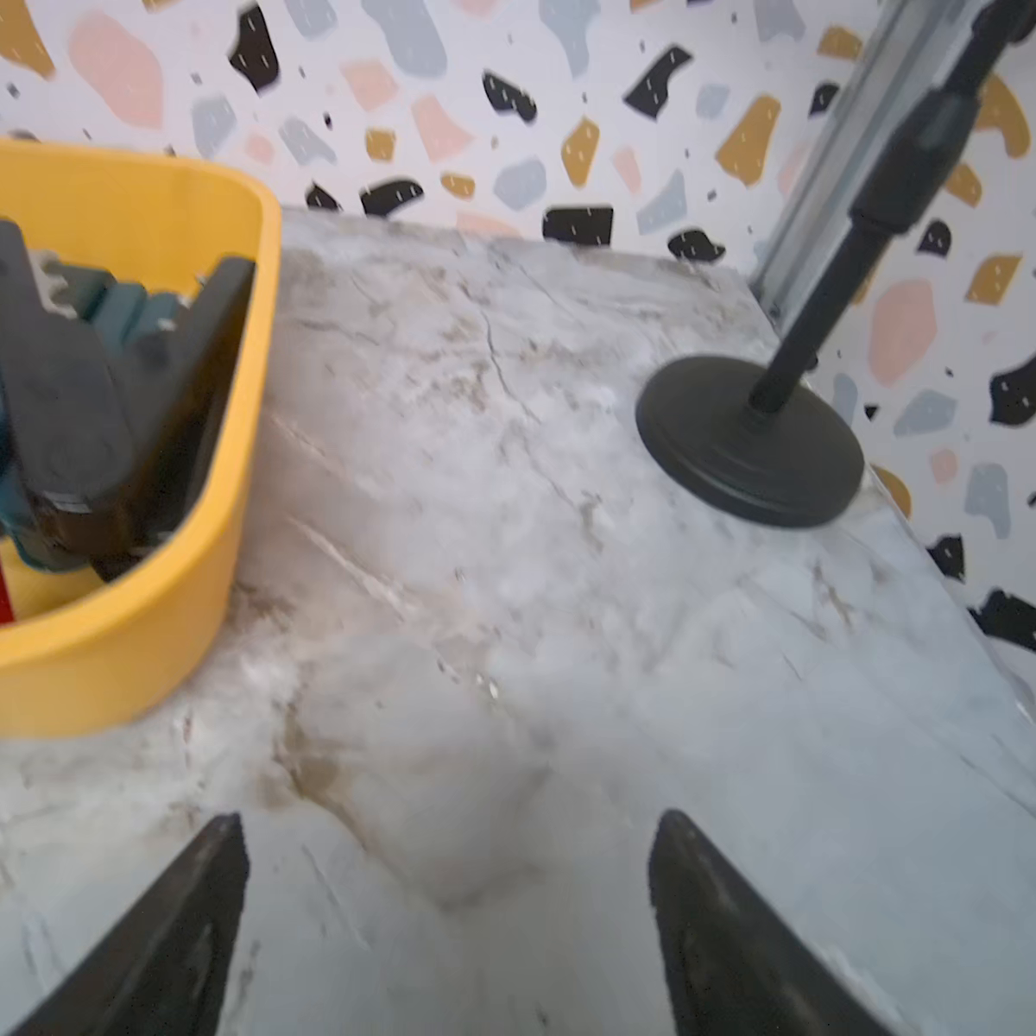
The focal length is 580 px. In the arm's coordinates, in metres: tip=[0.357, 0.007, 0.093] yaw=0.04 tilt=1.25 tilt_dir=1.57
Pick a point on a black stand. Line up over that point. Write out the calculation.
Black stand: pixel (770, 458)
Where the gripper would land: (417, 953)
Offset right in the picture ≈ 0.161 m
Offset up in the picture ≈ 0.185 m
Picture right, in the arm's axes = (cos(yaw), sin(yaw)) = (cos(0.04), sin(0.04)) = (0.999, 0.040)
Picture up, in the arm's axes = (-sin(yaw), cos(yaw)) = (-0.040, 0.999)
Move = offset right × picture right + offset up × picture up = 0.161 × (0.999, 0.040) + 0.185 × (-0.040, 0.999) = (0.153, 0.191) m
Target = tip + move = (0.357, 0.007) + (0.153, 0.191) = (0.510, 0.198) m
Distance to move = √(0.153² + 0.191²) = 0.245 m
Lined up to begin with (within 0.02 m)? 0.245 ≥ 0.02, so no
